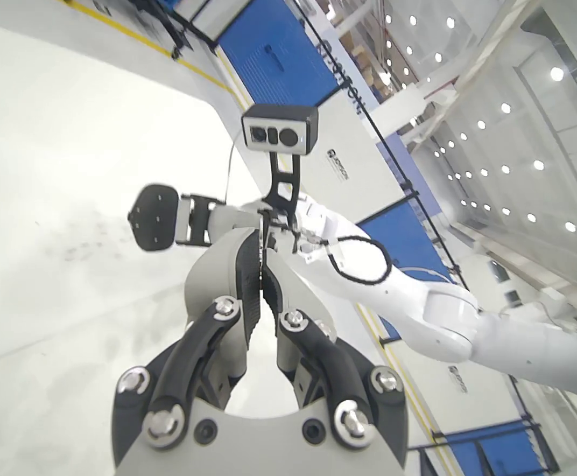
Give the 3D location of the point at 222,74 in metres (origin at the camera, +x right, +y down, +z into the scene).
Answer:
(-0.741, -1.846, 2.909)

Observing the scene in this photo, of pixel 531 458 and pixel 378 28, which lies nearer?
pixel 531 458

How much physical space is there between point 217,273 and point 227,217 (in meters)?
0.14

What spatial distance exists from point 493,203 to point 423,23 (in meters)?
3.81

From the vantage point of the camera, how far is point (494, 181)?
5492 mm

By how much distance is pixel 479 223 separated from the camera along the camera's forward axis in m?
5.94

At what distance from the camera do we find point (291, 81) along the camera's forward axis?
2.75 metres

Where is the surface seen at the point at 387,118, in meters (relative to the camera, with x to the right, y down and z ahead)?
(1.846, -2.230, 5.044)

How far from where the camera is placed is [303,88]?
2.74 metres

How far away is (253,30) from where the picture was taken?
275.2 cm

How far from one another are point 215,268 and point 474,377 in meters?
3.88

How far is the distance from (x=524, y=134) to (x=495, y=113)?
2.103ft

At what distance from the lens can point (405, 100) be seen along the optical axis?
4.94 m

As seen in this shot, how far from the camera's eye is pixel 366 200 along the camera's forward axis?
110.56 inches

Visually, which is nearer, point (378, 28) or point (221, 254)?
point (221, 254)

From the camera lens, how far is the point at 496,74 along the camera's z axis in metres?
4.32

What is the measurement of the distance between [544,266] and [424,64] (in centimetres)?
437.3

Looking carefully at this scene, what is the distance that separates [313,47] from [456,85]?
3455mm

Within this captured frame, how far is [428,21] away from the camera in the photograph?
4662 millimetres

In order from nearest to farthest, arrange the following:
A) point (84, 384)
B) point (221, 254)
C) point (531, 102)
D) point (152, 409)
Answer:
1. point (152, 409)
2. point (221, 254)
3. point (84, 384)
4. point (531, 102)

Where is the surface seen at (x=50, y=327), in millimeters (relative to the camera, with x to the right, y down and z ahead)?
(-211, 79, 199)

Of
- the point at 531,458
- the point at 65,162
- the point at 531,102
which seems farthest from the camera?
the point at 531,102
